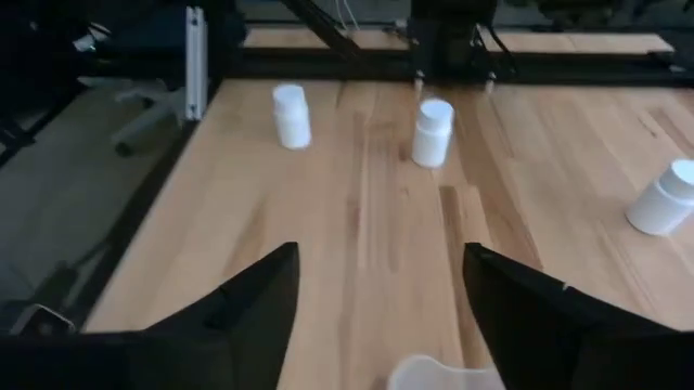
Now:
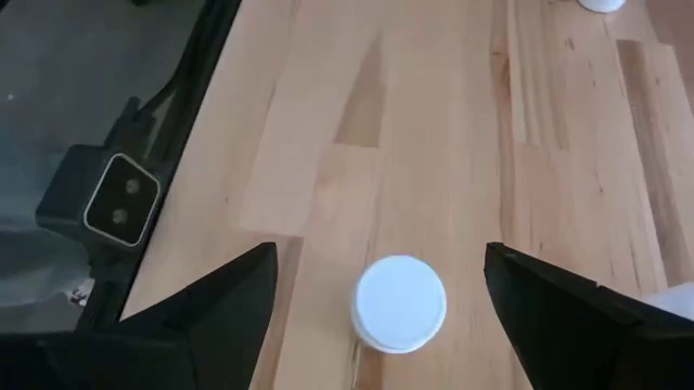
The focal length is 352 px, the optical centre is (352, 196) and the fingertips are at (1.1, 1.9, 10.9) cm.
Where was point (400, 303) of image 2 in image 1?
out of view
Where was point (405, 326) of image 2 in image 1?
out of view
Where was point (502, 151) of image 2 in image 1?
[347, 275]
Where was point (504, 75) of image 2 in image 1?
[354, 218]
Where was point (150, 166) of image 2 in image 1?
[67, 310]
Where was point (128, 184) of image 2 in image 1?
[43, 327]
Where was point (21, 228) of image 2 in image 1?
out of view
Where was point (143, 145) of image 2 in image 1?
[66, 295]
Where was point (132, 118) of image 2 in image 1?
[62, 274]
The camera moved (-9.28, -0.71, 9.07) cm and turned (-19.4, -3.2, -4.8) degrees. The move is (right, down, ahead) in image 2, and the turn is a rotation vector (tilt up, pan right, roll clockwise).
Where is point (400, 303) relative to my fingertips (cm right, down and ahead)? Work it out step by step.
In image 1: out of view, so can't triangulate
Estimated depth ≈ 14.0 cm
Right of the camera = (x - centre x) * depth / focal length = (400 - 352) * 14.0 / 352 = 1.9 cm
Down from the camera = (y - centre y) * depth / focal length = (303 - 196) * 14.0 / 352 = 4.3 cm
Offset = (right, down, depth) - fingertips = (1.9, 4.3, 14.0) - (1.1, 1.9, 10.9) = (0.8, 2.4, 3.1) cm
Between the fingers? no
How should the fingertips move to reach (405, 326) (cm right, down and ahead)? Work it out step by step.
In image 1: out of view, so can't triangulate
Estimated depth ≈ 13.6 cm
Right of the camera = (x - centre x) * depth / focal length = (405 - 352) * 13.6 / 352 = 2.0 cm
Down from the camera = (y - centre y) * depth / focal length = (326 - 196) * 13.6 / 352 = 5.0 cm
Offset = (right, down, depth) - fingertips = (2.0, 5.0, 13.6) - (1.1, 1.9, 10.9) = (0.9, 3.1, 2.7) cm
Between the fingers? no
